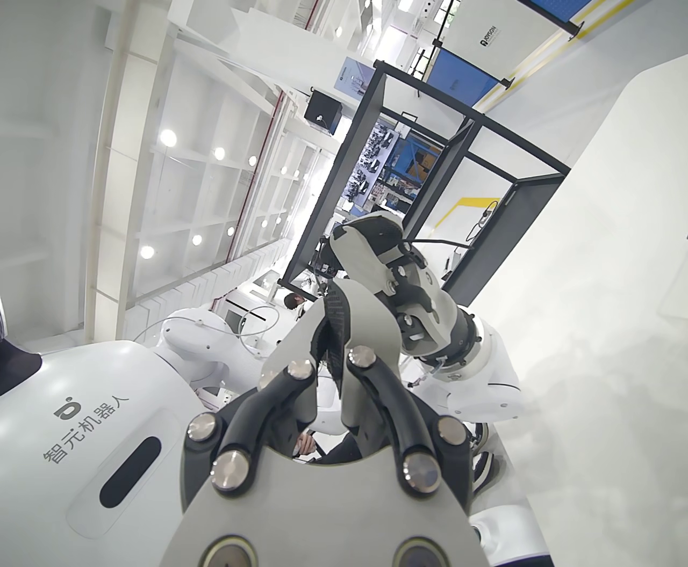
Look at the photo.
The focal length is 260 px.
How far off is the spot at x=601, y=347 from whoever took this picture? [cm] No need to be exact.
28 centimeters
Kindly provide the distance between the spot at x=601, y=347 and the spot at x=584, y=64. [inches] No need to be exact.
99 inches
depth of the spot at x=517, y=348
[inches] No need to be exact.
16 inches
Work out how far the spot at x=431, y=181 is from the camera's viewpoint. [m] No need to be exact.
1.03 meters
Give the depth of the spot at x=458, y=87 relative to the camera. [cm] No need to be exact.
302 centimeters
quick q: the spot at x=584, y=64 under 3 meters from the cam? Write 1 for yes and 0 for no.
1
